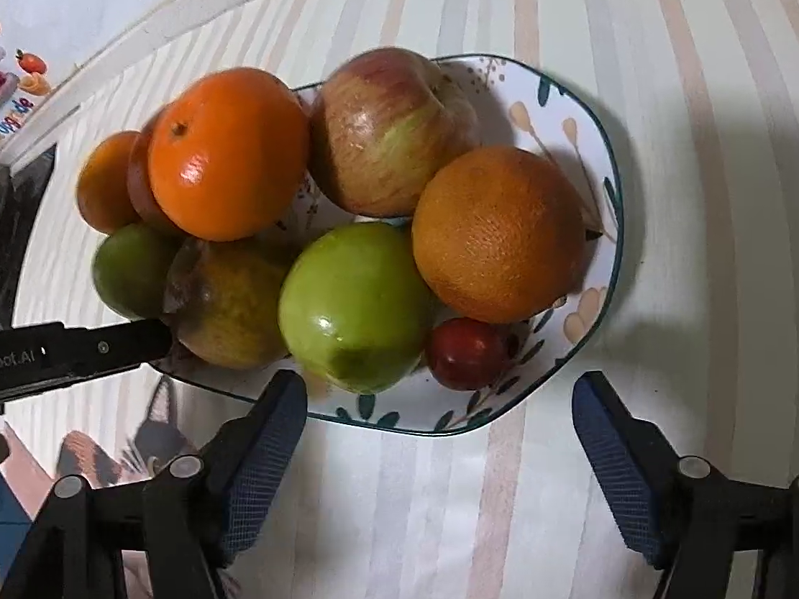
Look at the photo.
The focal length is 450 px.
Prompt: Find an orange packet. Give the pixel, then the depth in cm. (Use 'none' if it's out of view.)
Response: none

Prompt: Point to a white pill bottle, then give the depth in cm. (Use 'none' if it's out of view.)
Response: none

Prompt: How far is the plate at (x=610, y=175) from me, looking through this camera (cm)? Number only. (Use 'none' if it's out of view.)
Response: 14.4

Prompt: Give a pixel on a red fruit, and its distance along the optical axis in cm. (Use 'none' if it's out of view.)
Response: (x=466, y=353), 13.9 cm

